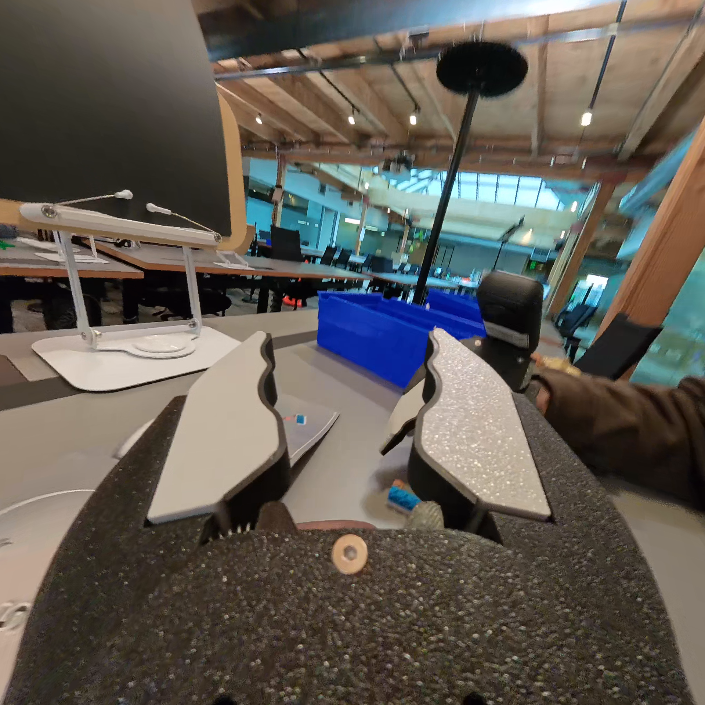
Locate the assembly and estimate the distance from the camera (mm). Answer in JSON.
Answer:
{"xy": [402, 498], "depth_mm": 239}

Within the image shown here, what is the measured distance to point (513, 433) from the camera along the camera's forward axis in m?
0.076

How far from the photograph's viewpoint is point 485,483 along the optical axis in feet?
0.213

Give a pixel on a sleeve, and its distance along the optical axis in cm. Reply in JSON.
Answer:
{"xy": [629, 427], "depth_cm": 33.2}

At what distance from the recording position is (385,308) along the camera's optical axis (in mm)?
693

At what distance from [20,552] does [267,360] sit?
163 mm

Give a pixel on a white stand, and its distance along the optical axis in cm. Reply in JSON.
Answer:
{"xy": [126, 343], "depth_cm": 39.9}

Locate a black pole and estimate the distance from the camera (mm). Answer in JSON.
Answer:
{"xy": [446, 191], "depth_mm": 1509}

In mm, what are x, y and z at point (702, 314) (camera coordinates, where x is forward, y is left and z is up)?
(3143, -3720, 404)

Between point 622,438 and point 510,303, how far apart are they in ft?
0.870

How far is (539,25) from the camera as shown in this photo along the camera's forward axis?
2.703 m

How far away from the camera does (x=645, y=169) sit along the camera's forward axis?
4315 mm

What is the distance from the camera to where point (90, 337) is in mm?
362

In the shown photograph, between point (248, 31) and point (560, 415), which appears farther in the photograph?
point (248, 31)

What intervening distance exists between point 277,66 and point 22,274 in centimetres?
473.3

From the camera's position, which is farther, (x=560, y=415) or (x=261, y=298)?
(x=261, y=298)

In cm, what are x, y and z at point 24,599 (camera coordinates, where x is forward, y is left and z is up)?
(12.9, 14.3, -10.8)

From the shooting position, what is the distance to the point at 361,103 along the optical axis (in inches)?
177.28

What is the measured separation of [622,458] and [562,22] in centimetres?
442.0

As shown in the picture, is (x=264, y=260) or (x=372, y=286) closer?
(x=264, y=260)

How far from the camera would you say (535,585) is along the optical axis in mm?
46
